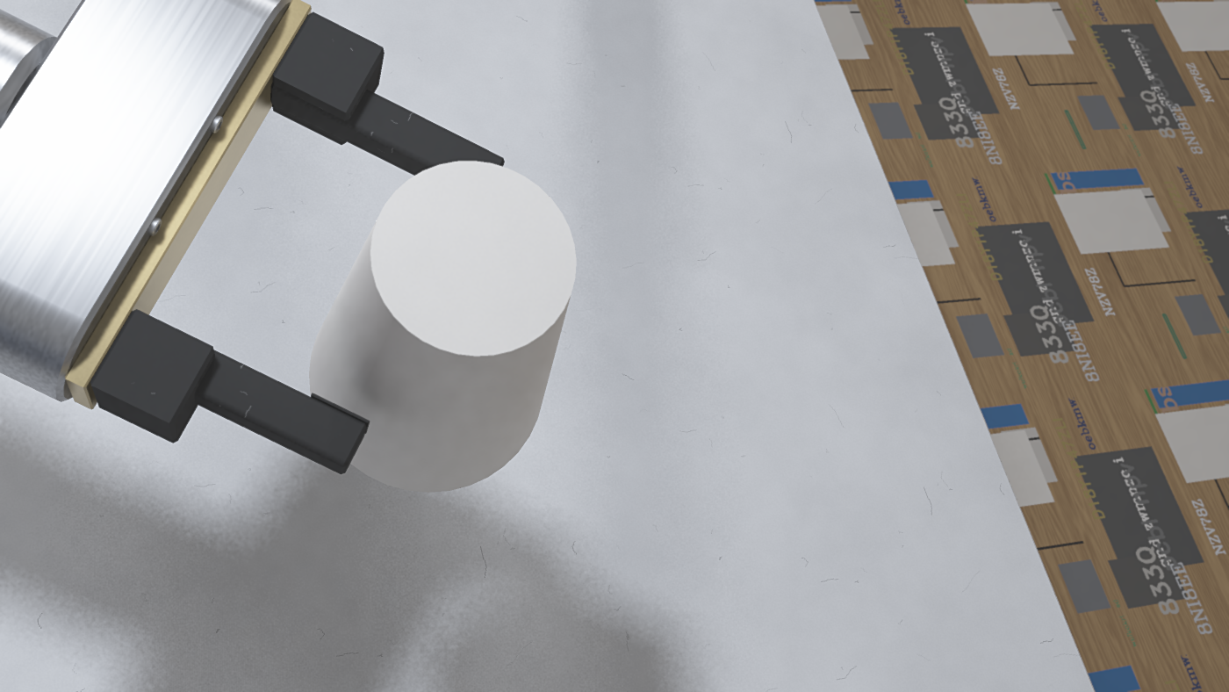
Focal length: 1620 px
### Please check if the cup's width goes beyond 6 inches. Yes or no?
No

### Estimate the distance from the camera to the cup. No need to be exact. Tell me briefly.
Approximately 16 inches.

